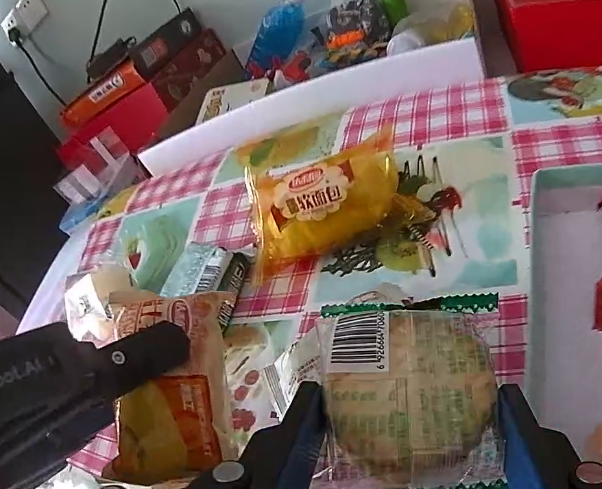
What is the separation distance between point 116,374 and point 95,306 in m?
0.19

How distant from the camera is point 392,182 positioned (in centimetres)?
23.3

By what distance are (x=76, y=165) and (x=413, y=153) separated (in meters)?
0.63

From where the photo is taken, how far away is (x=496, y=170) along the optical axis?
0.773 feet

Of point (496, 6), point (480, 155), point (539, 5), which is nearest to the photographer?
point (480, 155)

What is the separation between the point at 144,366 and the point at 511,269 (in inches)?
6.88

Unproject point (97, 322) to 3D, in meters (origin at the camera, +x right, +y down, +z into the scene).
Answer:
(-0.162, 0.055, 0.299)

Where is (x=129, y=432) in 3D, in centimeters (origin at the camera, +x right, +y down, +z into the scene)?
(-7.0, 6.8, 14.2)

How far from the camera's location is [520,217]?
0.686 ft

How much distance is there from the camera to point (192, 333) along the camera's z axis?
0.568 feet

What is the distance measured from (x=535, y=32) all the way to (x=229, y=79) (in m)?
0.50

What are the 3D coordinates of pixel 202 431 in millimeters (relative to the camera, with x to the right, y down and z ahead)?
(-41, 69, 148)

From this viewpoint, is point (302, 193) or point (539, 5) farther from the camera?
point (539, 5)

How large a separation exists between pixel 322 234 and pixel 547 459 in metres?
0.18

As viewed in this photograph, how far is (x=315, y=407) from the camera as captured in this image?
0.11 metres

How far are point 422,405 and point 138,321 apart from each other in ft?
0.41

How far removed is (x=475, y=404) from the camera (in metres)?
0.10

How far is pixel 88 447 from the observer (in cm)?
26.2

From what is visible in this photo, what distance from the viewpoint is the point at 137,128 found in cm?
61.8

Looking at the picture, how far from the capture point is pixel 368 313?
13.6 cm

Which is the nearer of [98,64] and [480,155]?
[480,155]

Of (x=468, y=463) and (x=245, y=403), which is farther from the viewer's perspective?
(x=245, y=403)

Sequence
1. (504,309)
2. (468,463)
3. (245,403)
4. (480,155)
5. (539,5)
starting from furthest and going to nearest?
(539,5), (480,155), (245,403), (504,309), (468,463)
